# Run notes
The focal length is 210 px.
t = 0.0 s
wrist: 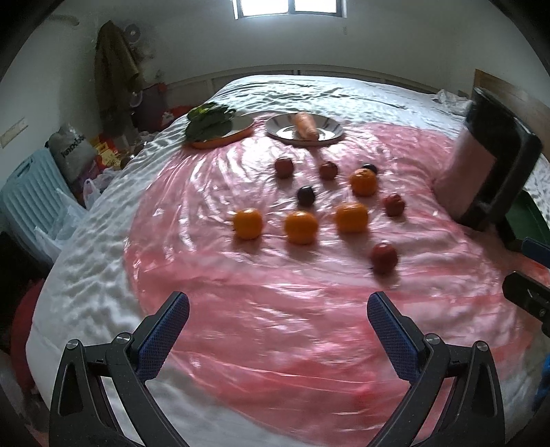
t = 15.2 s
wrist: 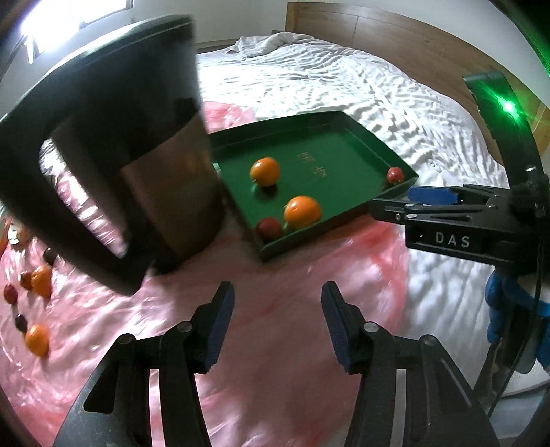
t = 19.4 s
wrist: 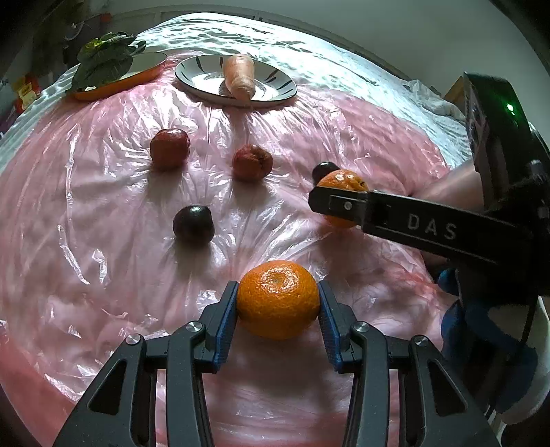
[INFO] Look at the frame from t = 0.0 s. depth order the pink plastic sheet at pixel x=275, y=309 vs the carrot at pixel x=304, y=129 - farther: The carrot
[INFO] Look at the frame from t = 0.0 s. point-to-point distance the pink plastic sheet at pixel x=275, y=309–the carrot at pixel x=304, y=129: 36.6 cm
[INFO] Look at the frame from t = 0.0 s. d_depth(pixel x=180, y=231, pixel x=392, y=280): 6.4 cm
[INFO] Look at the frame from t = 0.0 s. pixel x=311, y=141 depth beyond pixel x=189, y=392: 25.4 cm
